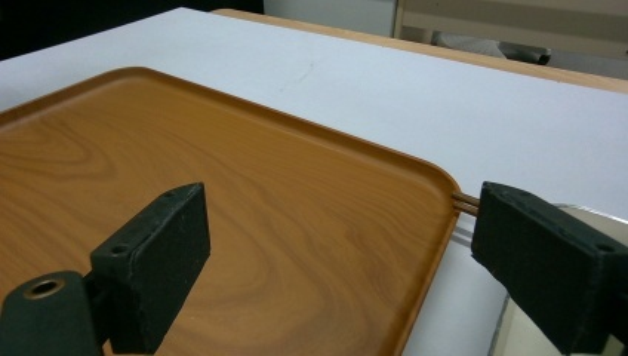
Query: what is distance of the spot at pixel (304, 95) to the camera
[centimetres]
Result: 32.5cm
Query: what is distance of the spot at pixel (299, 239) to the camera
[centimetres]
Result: 18.9cm
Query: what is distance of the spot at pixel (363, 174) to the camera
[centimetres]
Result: 22.9cm
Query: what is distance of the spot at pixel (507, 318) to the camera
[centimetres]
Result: 14.6cm
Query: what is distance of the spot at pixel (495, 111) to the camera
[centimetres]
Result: 29.3cm
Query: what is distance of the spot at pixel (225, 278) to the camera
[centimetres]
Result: 17.1cm
